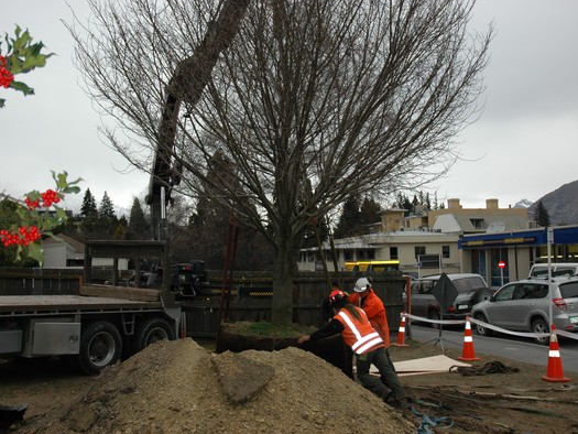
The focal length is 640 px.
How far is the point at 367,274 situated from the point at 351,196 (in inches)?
201

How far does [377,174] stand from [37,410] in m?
6.17

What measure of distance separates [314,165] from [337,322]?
4.28m

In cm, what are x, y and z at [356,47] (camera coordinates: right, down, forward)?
(106, -266, 1014)

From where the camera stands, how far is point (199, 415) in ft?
18.2

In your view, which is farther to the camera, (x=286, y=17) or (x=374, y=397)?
(x=286, y=17)

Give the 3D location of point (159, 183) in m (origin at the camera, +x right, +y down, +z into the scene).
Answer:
(-2.77, -0.72, 13.65)

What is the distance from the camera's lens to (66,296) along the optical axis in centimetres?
1255

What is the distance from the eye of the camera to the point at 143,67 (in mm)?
10387

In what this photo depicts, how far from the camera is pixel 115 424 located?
5542 millimetres

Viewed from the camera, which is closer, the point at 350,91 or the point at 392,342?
the point at 350,91

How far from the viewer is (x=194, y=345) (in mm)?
6960

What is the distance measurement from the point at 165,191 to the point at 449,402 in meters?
8.08

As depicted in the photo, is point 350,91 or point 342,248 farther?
point 342,248

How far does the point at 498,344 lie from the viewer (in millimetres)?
16618

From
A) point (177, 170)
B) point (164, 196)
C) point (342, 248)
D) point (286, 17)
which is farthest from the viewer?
point (342, 248)

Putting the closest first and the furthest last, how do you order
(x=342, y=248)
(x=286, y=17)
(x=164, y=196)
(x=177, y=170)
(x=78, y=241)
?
1. (x=286, y=17)
2. (x=177, y=170)
3. (x=164, y=196)
4. (x=342, y=248)
5. (x=78, y=241)

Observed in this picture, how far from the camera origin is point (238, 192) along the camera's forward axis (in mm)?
11298

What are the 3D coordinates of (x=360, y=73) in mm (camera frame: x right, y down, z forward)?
(1092, -2193, 9832)

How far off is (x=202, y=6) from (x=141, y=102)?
181 cm

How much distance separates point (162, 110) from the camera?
10580 mm

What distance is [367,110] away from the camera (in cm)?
1011

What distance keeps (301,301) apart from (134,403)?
9.89 metres
